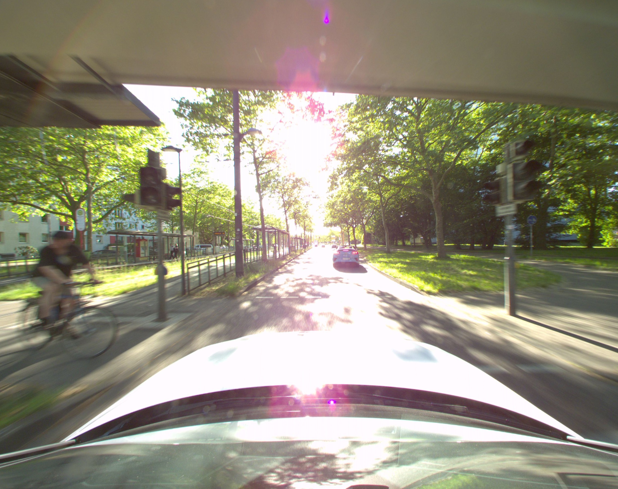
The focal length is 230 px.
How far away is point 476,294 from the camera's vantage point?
6.57m

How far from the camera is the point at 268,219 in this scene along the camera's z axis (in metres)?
66.9

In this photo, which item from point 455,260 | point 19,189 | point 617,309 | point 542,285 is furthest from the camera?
point 19,189

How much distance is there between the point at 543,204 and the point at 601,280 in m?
16.7

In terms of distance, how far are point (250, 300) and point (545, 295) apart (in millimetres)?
7932

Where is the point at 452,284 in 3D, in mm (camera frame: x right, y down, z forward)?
(4487, 1325, 7449)

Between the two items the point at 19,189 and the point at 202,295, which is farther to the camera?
the point at 19,189

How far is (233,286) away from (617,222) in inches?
1255

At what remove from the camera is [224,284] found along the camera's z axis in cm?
747

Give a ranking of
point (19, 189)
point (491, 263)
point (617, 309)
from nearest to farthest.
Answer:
1. point (617, 309)
2. point (491, 263)
3. point (19, 189)

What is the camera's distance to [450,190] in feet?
91.9

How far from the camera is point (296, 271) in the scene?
12.8 m

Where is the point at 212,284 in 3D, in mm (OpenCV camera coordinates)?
(-3605, 1471, 8269)

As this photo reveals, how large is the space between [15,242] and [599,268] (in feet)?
173

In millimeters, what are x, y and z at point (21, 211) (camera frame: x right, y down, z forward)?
(-33231, -3493, 26307)

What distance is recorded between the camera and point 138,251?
64.8 ft

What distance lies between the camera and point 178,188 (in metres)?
5.07

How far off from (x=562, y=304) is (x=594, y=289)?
2.48 meters

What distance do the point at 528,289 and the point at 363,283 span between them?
4918mm

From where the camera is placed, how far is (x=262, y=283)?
9134 mm

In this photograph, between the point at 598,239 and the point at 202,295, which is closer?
the point at 202,295

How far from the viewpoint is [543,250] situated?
18.3 meters

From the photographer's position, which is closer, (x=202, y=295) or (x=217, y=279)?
(x=202, y=295)
